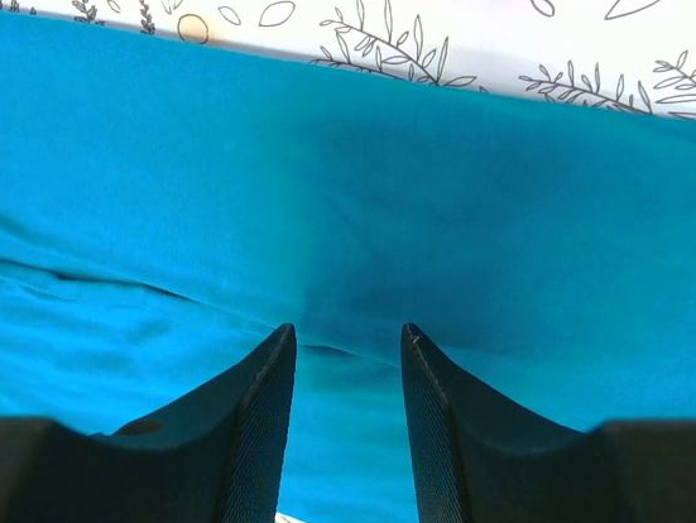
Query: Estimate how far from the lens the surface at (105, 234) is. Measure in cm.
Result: 17.3 centimetres
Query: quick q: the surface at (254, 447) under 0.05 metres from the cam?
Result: No
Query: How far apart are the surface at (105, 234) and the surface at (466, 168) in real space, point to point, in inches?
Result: 4.9 inches
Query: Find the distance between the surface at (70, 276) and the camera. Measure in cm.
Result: 19.3 centimetres
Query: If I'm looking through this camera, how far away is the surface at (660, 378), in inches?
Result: 5.5 inches
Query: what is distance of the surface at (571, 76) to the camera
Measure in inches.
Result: 4.4 inches
